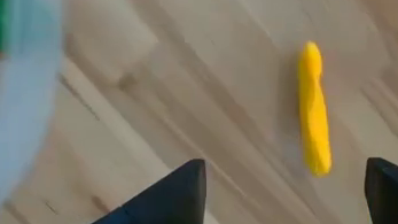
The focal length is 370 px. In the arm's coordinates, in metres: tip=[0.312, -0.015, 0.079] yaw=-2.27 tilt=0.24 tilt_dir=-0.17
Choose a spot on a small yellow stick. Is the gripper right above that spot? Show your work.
Small yellow stick: pixel (313, 112)
Going straight down, the gripper lands at: (295, 121)
Error right in the image ~ 0.008 m
Error up in the image ~ 0.007 m
Image right, in the arm's axes = (cos(yaw), sin(yaw)) = (cos(-2.27), sin(-2.27)) = (-0.644, -0.765)
Image up, in the arm's axes = (-sin(yaw), cos(yaw)) = (0.765, -0.644)
Move = error right * image right + error up * image up = 0.008 * (-0.644, -0.765) + 0.007 * (0.765, -0.644) = (0.000, -0.011) m
Target = tip + move = (0.312, -0.015) + (0.000, -0.011) = (0.312, -0.026) m
Length of the move = sqrt(0.000**2 + (-0.011)**2) = 0.011 m
Lined up (within 0.02 m)? 0.011 < 0.02, so yes
